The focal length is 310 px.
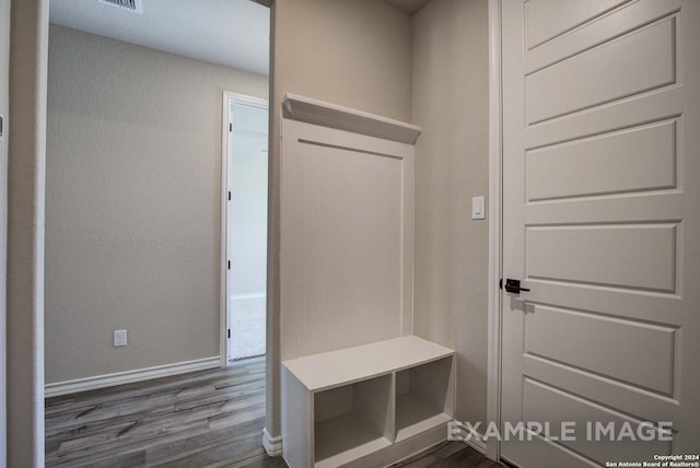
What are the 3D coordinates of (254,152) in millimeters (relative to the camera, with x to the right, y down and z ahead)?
(-1832, -1560, 5961)

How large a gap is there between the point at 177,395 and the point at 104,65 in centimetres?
262

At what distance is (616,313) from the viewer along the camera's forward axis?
1254 mm

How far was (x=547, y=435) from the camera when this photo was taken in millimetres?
1464

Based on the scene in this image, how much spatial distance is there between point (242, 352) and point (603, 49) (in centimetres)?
347

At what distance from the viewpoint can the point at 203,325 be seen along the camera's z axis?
2793 millimetres

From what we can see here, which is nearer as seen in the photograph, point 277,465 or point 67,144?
point 277,465

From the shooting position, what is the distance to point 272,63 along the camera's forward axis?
5.68 feet

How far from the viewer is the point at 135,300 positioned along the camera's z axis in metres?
2.54

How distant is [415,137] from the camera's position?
84.4 inches

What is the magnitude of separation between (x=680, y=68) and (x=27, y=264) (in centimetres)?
255

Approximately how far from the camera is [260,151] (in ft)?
19.4

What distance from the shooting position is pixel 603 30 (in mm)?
1290

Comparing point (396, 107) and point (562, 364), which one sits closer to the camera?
point (562, 364)

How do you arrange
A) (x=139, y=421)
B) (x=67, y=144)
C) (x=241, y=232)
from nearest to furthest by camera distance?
1. (x=139, y=421)
2. (x=67, y=144)
3. (x=241, y=232)

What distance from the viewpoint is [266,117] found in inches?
148

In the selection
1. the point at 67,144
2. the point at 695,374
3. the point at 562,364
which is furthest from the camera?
the point at 67,144

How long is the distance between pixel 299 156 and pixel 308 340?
104 centimetres

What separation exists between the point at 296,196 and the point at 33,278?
1.16 metres

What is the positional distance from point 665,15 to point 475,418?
1.99m

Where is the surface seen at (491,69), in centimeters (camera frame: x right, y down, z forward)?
(76, -89, 168)

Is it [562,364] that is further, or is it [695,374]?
[562,364]

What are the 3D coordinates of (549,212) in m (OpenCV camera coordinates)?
(0.93, -0.10, 1.46)
